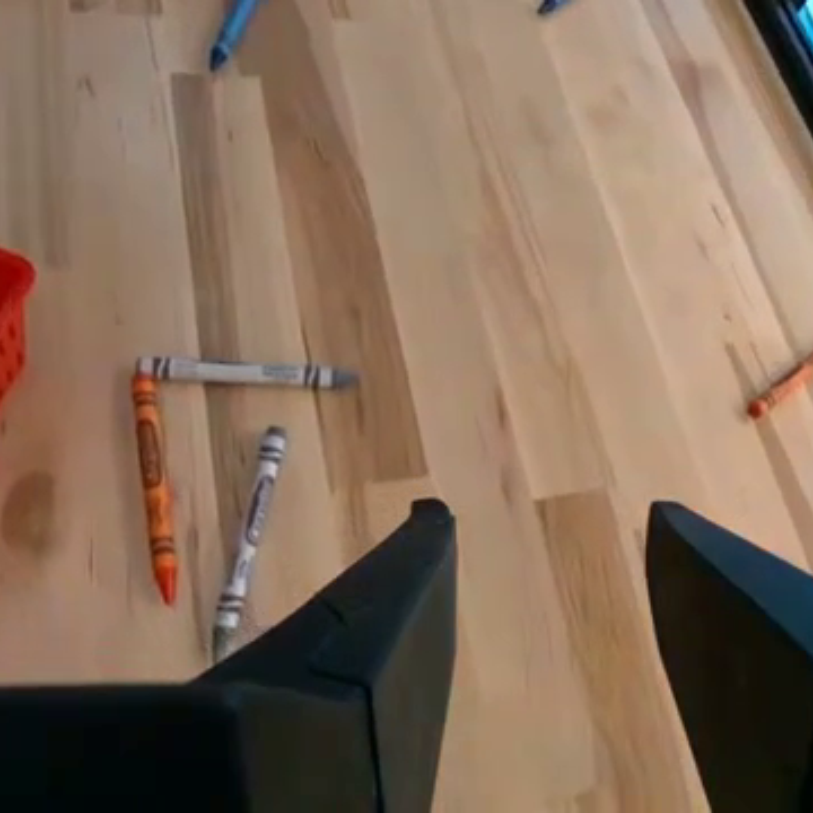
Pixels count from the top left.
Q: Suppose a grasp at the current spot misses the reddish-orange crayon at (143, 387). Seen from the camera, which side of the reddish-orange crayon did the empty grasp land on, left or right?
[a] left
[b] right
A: [b] right
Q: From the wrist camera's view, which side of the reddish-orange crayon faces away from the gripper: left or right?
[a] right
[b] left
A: [b] left
